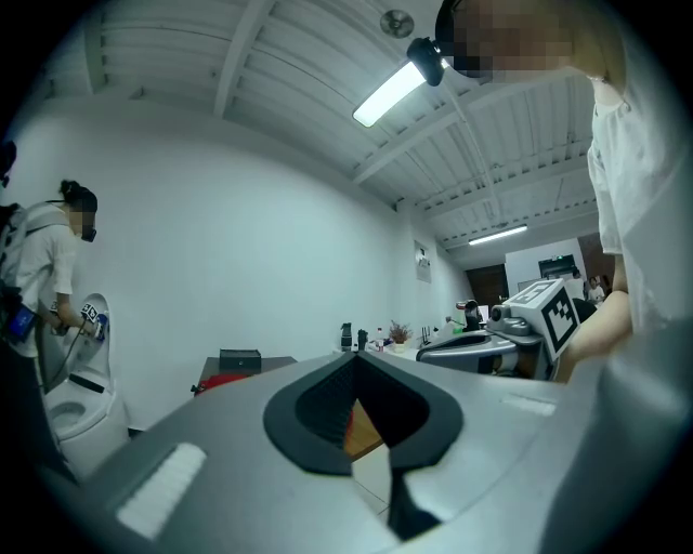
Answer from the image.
Operator: Between the point at (216, 177) and the point at (433, 327), which is further from where the shot was taken?
Robot: the point at (433, 327)
Operator: What depth would a depth sensor at the camera report for the point at (458, 141)?
Robot: 1.25 m
Operator: Work out how far the point at (484, 268) is from the camera's viewpoint.
Robot: 3.92 m
Operator: If I'm looking through this camera, how far away is the point at (348, 206)?
Robot: 1.75 m
Operator: the point at (299, 181) or the point at (274, 339) nearer to camera
Robot: the point at (274, 339)
Operator: The point at (348, 206) and the point at (433, 327): distance?
Robot: 1.98 m
Operator: How far is the point at (299, 181) located from the point at (274, 339)?
Robot: 1.39 m
